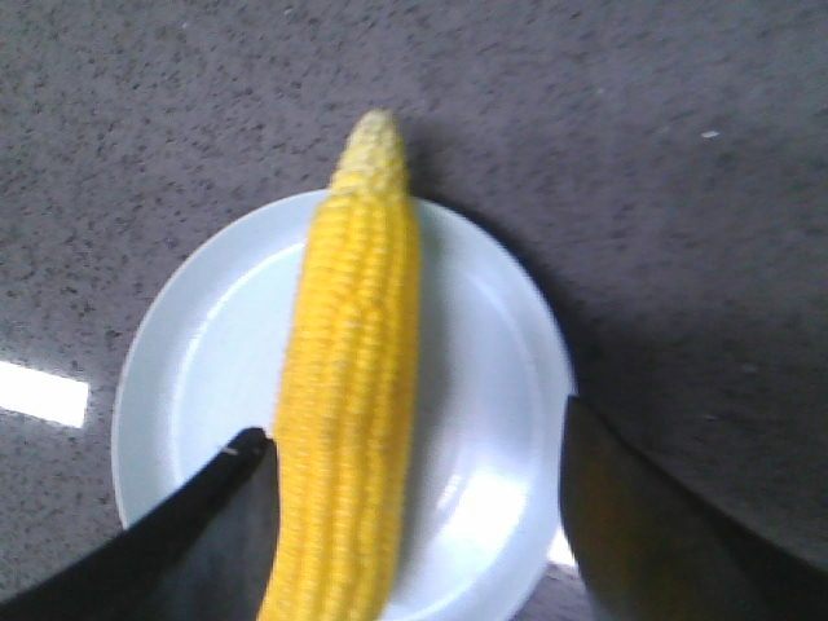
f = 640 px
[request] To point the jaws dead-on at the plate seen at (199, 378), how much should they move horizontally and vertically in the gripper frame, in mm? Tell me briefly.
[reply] It's 92 millimeters left and 55 millimeters down.
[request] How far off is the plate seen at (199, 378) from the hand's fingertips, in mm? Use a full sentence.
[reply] The distance from the fingertips to the plate seen at (199, 378) is 175 millimeters.
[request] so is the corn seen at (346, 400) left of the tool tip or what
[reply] Yep
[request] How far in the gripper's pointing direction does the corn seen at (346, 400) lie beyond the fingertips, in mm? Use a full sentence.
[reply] Counting only the direction the gripper points, the corn seen at (346, 400) is ahead of the jaw tips by 76 millimeters.
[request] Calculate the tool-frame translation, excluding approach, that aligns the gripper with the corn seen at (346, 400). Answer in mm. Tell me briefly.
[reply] You'd move 23 millimeters left and 29 millimeters down.
